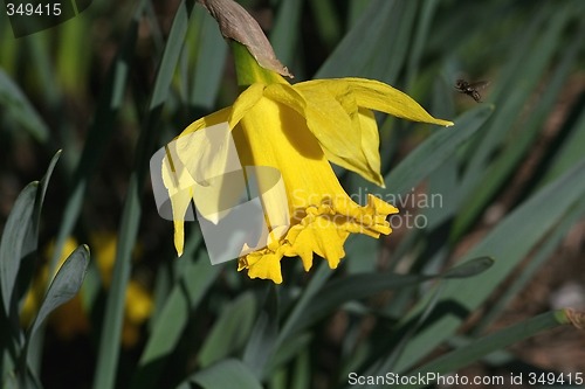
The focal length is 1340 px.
Tell me the distance between the fly at (470, 88) and the green leaf at (491, 344). Give it in centimeters. Format: JSON
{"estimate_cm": 8.1}

Estimate how far from the lens the fly is. Give it in centimeters. Format: JSON
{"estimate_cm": 42.4}

What distance is pixel (355, 95) from the camera at (centimeters)? Format: JSON
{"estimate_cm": 37.6}

the depth at the green leaf at (491, 344) (centimeters)? Format: JSON
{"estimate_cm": 42.1}

What is the distance between the camera and the yellow petal at (379, 98) (centimeters)? Format: JSON
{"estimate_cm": 37.8}

How far away does the daffodil flower at (305, 162) sit from the point where this was shot (centimeters)? Format: JSON
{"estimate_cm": 37.9}

